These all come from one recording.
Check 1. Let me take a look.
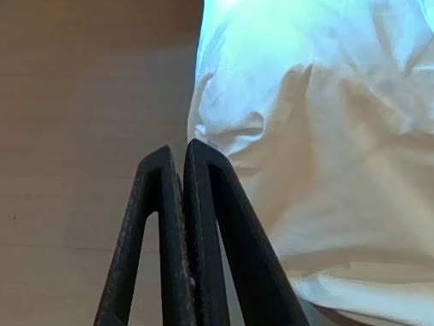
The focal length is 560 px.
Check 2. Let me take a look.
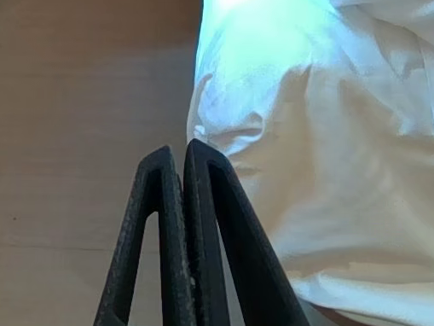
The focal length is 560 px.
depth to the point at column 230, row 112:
45.2 centimeters.
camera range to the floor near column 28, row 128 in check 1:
115.7 centimeters.
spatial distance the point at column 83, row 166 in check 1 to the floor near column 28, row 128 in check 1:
17.1 centimeters.
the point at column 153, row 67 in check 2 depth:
135.7 centimeters.
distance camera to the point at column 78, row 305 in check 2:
85.7 centimeters.
